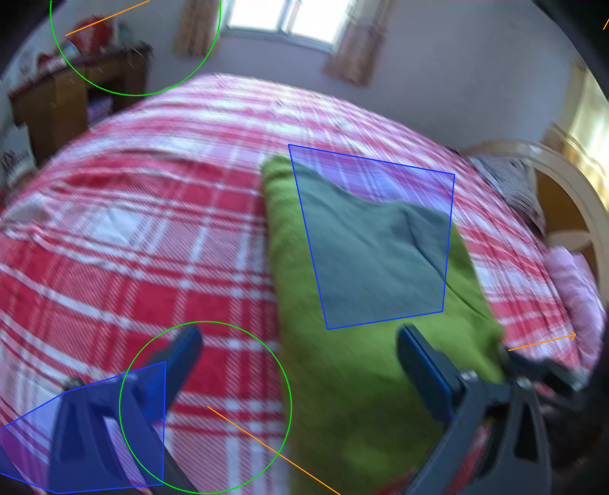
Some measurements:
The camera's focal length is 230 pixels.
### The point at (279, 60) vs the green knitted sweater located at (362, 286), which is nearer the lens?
green knitted sweater located at (362, 286)

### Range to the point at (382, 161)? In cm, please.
45.1

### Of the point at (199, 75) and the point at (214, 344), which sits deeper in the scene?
point at (199, 75)

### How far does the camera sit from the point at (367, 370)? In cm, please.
10.5

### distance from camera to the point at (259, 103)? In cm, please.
53.8

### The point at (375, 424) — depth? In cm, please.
9.5

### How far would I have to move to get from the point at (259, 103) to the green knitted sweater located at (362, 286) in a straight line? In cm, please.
61.3

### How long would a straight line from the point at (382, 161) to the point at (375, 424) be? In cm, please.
48.6

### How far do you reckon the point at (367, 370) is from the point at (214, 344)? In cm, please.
9.7

